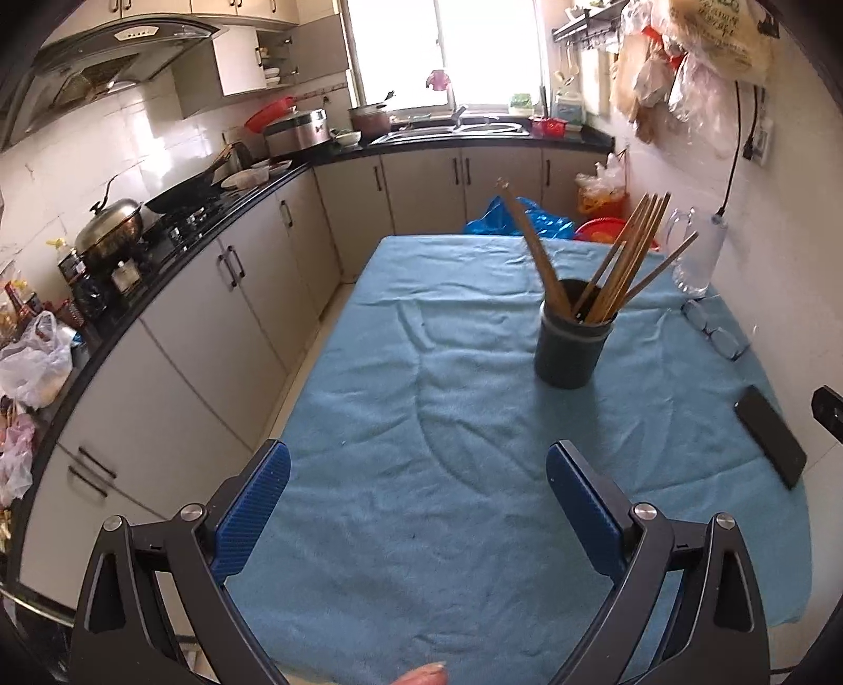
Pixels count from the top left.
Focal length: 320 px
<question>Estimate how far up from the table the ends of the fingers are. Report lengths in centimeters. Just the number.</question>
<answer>18</answer>
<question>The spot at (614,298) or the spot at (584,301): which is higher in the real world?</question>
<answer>spot at (614,298)</answer>
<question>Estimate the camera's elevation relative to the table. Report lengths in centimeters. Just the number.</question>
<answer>29</answer>
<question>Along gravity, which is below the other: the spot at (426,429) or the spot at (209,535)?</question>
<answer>spot at (426,429)</answer>
